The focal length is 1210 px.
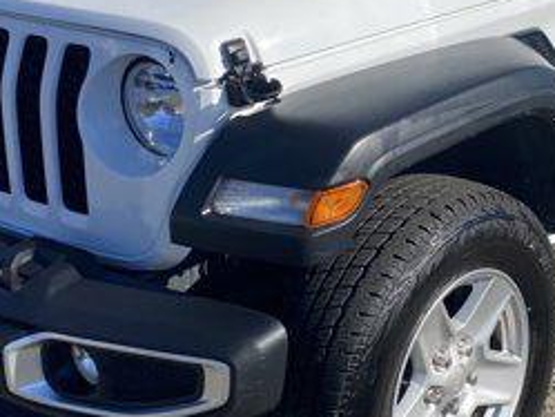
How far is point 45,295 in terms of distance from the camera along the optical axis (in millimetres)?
2442

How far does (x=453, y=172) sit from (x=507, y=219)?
40cm

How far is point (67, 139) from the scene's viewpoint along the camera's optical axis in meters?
2.62

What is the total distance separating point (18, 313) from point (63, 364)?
16 cm

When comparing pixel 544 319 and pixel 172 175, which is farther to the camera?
pixel 544 319

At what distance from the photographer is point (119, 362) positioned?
2.44m

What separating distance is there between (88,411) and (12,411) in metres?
1.20

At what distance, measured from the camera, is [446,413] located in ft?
9.38

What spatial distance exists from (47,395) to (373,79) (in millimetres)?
937

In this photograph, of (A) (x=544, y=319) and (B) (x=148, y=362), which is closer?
(B) (x=148, y=362)

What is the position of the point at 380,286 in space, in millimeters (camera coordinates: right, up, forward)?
(206, -156, 2442)

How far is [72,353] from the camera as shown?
252cm

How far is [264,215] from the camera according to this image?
2328mm

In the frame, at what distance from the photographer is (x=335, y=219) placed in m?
2.32

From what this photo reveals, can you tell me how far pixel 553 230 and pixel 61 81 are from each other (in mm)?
1374

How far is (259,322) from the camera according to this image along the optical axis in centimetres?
235

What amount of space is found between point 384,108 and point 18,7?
85 cm

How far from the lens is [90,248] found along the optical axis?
265 centimetres

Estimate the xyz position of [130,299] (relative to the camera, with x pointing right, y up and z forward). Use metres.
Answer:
(-0.29, -0.18, 2.41)

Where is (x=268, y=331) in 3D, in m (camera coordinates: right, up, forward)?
(-0.02, -0.23, 2.33)
